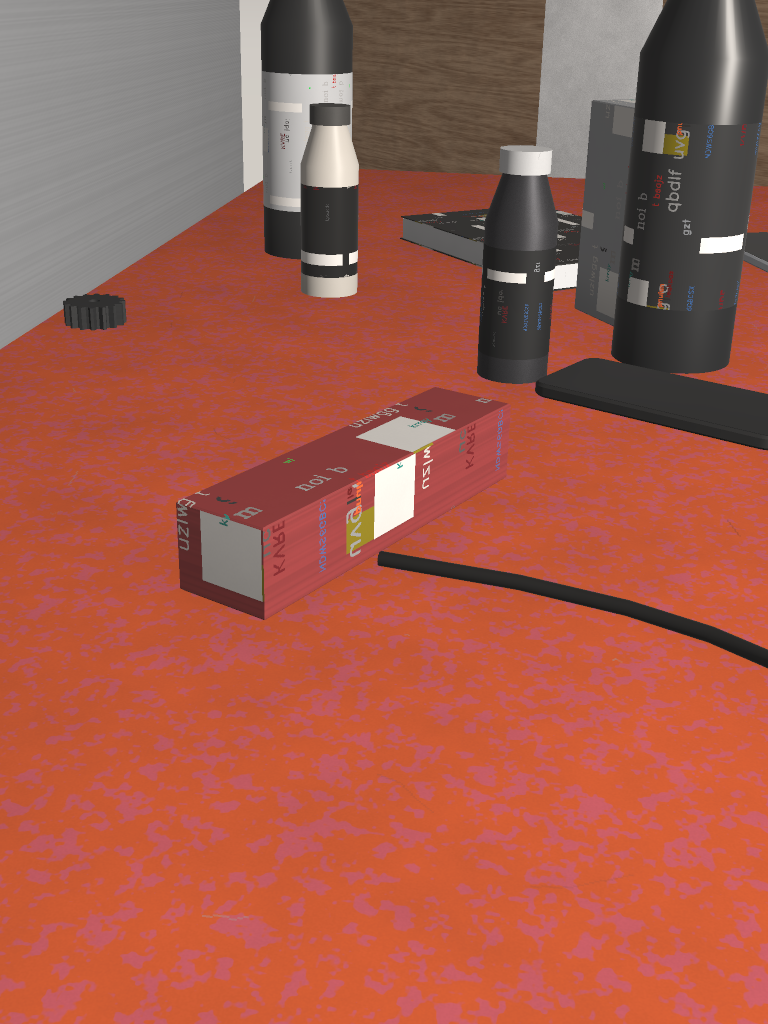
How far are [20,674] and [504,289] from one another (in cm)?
40.5

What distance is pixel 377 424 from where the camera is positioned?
0.565 metres

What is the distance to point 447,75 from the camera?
5.034m

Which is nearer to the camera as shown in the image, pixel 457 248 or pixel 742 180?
pixel 742 180

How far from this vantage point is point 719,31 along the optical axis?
0.707m

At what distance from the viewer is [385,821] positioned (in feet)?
1.190

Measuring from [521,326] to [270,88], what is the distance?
1.340 feet

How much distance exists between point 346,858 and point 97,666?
13.6 centimetres

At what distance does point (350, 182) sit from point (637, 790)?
0.637 m

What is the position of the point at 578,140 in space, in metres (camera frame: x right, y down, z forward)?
(0.359, -0.686, 2.299)

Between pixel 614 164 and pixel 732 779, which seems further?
pixel 614 164

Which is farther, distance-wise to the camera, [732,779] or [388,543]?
[388,543]

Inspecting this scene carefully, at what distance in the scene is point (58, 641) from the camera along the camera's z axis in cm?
45.5

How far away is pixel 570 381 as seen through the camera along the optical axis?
28.86 inches

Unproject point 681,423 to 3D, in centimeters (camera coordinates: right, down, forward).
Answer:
(16.2, -4.8, 67.9)

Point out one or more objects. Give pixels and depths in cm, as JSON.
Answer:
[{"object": "bottle", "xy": [329, 205], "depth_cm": 91.5}]

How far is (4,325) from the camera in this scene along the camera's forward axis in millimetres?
933

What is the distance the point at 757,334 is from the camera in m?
0.871
